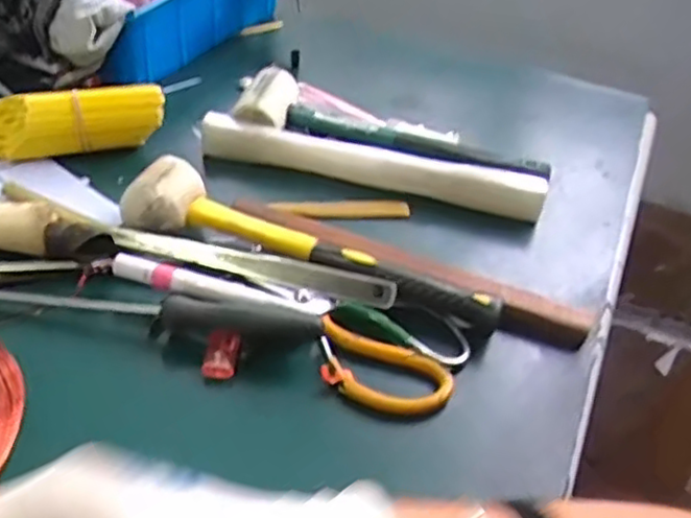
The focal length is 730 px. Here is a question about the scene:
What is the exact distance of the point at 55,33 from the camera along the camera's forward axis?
679mm

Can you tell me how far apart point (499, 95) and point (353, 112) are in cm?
63.1

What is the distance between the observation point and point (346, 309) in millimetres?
500

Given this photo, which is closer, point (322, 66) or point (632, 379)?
point (632, 379)

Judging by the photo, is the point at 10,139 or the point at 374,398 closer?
the point at 374,398

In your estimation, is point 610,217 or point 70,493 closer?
point 70,493

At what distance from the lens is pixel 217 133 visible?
0.64 metres

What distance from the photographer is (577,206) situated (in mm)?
657

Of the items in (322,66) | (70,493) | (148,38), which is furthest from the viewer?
(322,66)

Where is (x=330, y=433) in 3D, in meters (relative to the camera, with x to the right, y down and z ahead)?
(-0.010, 0.113, 0.470)

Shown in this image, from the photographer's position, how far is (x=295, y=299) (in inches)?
19.94

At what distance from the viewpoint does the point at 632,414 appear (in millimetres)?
1083

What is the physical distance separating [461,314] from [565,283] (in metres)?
0.12

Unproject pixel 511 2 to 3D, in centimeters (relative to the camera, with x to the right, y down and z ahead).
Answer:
(29.9, -46.1, 131.2)

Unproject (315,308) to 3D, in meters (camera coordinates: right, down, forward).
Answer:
(-0.021, 0.034, 0.503)

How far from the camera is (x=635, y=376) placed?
1.05 m

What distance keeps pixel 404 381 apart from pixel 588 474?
2.652 feet

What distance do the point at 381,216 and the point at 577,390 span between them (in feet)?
0.71

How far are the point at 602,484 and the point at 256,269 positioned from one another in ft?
2.84

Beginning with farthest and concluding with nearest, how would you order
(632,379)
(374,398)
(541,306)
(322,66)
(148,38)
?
(322,66) > (632,379) > (148,38) > (541,306) > (374,398)

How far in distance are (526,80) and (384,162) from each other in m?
0.66

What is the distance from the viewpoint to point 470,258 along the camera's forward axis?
616mm

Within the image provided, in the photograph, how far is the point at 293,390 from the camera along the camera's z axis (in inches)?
18.62
